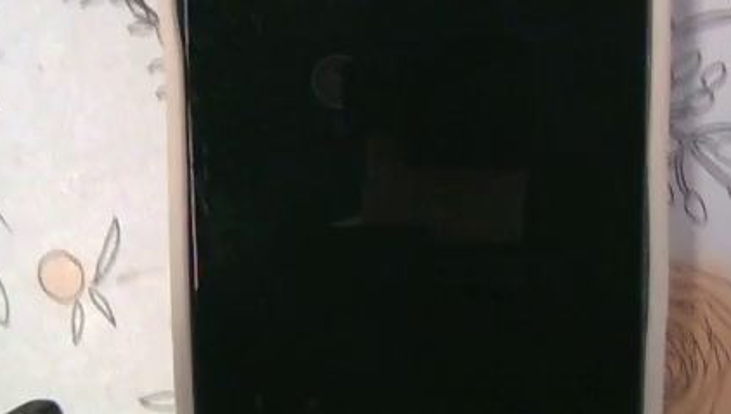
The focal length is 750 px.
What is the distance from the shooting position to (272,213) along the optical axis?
11.9cm

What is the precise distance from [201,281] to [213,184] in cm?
1.6

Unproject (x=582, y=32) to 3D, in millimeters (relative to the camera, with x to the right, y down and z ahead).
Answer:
(33, -26, 108)

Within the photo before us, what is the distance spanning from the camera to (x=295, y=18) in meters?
0.113

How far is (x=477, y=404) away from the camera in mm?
121

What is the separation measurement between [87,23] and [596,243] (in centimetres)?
9.0

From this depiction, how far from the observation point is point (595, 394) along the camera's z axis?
120 mm

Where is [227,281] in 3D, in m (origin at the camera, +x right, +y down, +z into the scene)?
(-0.022, 0.012, 0.121)

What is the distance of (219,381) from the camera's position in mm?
125

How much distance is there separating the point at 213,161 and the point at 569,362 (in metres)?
0.065

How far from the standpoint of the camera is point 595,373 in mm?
119

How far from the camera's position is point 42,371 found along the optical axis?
0.439 ft

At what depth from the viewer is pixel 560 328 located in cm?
11.8

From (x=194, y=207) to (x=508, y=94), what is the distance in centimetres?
5.2

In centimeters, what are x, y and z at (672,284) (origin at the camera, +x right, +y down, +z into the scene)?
(5.2, 1.3, 12.2)

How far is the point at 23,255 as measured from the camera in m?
0.131

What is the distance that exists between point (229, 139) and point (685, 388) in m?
0.087
